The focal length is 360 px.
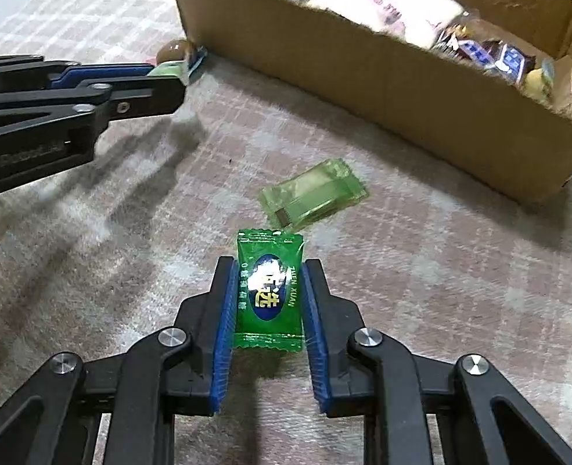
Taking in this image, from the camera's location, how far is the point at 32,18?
0.897 feet

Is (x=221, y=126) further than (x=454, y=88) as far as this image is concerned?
Yes

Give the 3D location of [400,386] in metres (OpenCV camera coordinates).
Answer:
(0.024, 0.033, 0.067)

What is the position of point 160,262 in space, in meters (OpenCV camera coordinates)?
(-0.055, 0.014, 0.153)

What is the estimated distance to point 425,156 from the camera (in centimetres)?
17.3

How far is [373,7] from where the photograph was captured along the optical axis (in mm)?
164

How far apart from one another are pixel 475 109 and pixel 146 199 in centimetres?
15.7

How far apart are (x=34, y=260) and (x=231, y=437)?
0.420ft

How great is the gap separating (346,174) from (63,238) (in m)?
0.145

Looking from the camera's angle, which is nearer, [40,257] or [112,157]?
[40,257]

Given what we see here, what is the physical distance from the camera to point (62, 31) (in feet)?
0.817

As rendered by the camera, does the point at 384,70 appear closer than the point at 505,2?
Yes

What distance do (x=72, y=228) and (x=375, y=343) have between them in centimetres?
15.4

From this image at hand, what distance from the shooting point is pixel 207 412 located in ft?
0.233

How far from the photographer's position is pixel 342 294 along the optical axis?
0.145 m

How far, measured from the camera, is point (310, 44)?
0.155 m

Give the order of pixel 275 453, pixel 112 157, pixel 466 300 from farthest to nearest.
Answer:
pixel 112 157 > pixel 466 300 > pixel 275 453

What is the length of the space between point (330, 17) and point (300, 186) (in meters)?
0.077

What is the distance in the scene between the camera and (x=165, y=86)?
5.65 inches

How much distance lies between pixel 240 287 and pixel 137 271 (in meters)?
0.058

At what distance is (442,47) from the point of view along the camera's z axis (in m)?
0.139

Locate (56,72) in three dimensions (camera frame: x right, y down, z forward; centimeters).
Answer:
(-11.0, -7.3, 13.3)

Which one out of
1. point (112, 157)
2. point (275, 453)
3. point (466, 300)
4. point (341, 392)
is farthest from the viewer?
point (112, 157)
